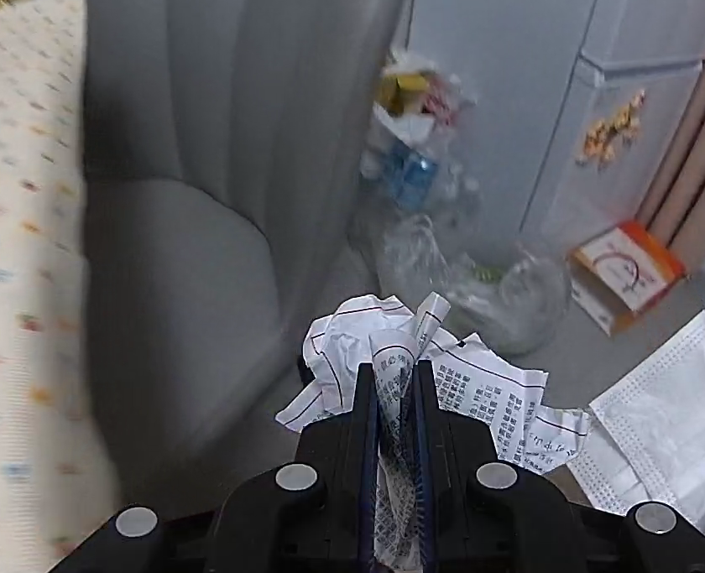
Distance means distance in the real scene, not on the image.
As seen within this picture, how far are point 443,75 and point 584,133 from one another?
374mm

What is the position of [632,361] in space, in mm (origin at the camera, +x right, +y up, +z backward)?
(635, -181, -1051)

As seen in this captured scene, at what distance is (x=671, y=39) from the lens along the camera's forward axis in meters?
0.746

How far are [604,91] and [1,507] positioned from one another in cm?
91.7

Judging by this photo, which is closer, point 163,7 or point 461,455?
point 461,455

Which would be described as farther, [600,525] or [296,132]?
[296,132]

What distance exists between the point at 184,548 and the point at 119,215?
2.094ft

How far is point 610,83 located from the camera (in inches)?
29.35

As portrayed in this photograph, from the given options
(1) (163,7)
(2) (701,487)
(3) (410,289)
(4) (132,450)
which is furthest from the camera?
(3) (410,289)

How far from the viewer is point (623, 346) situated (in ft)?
3.534

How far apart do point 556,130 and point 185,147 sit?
63.7 cm

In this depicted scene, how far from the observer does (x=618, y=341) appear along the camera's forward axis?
1.083 meters

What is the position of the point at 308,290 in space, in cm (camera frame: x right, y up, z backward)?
(-4.4, -0.4, -51.5)

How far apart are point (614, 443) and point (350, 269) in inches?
39.36

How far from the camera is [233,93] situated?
56.6cm

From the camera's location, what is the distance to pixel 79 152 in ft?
0.934

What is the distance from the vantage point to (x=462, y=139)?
1.102 m

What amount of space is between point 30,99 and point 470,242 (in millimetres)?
850

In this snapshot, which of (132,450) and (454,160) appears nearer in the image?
(132,450)

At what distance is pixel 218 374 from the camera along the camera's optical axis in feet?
1.631

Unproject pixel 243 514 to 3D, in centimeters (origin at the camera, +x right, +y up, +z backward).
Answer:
(-1.6, -3.2, -6.7)

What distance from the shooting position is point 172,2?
1.760 feet

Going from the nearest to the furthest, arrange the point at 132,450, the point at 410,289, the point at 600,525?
the point at 600,525
the point at 132,450
the point at 410,289
